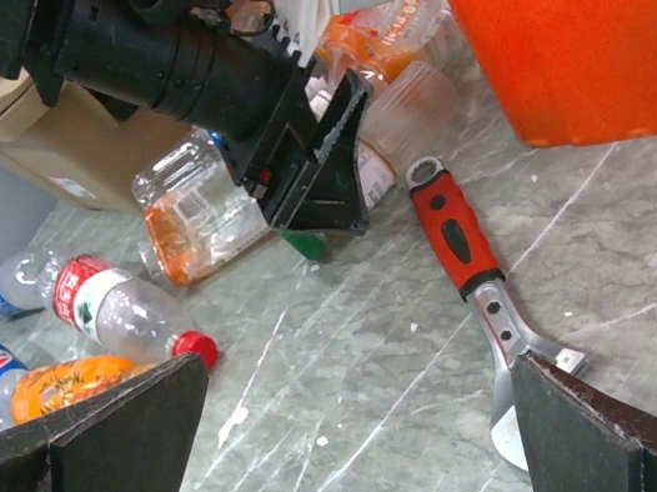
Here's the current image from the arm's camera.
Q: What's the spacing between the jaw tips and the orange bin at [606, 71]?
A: 256 mm
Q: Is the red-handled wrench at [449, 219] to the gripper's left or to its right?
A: right
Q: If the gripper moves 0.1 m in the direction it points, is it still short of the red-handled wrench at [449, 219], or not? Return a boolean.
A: true
